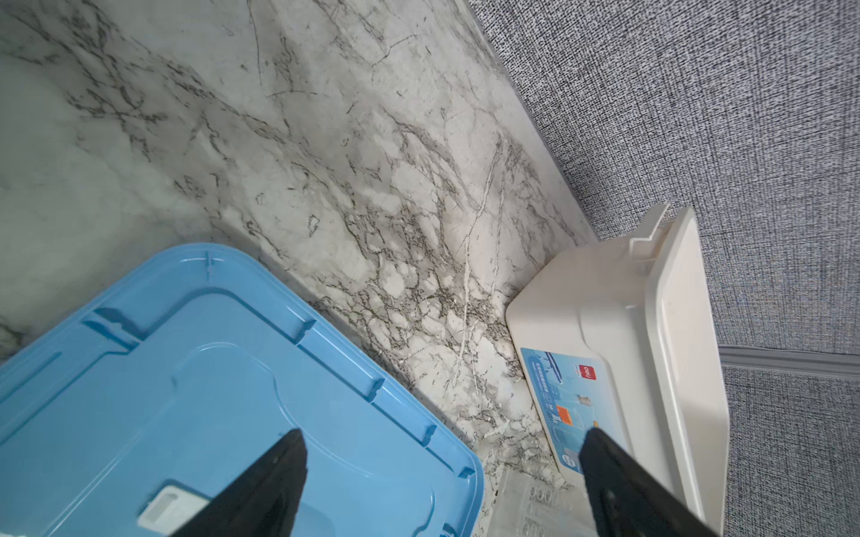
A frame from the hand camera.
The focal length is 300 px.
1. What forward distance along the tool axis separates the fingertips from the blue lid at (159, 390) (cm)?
6.1 cm
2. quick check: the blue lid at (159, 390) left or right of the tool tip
left
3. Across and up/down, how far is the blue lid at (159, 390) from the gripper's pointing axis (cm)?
left 15.4 cm, down 3.9 cm
